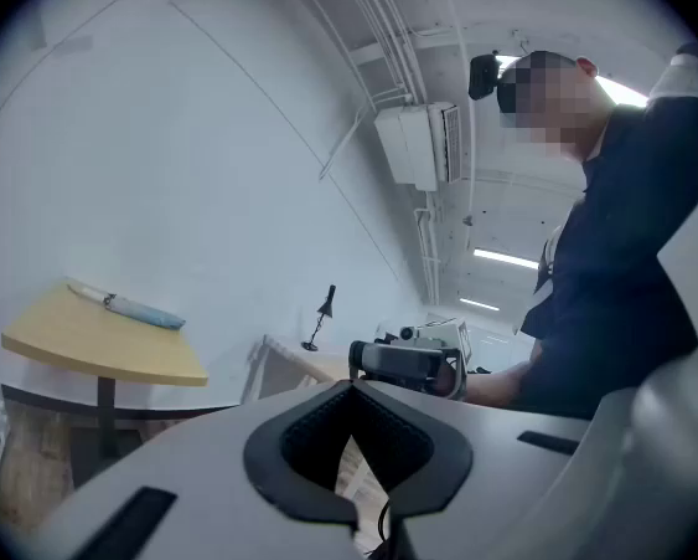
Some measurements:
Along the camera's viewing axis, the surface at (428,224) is 262 cm out.
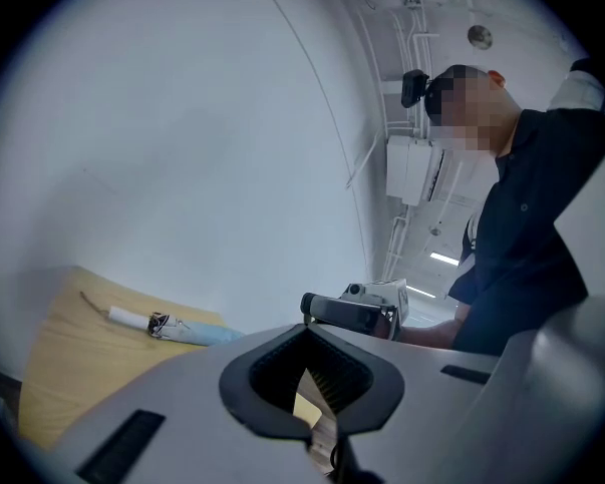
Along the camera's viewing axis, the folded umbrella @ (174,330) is 30 cm out.
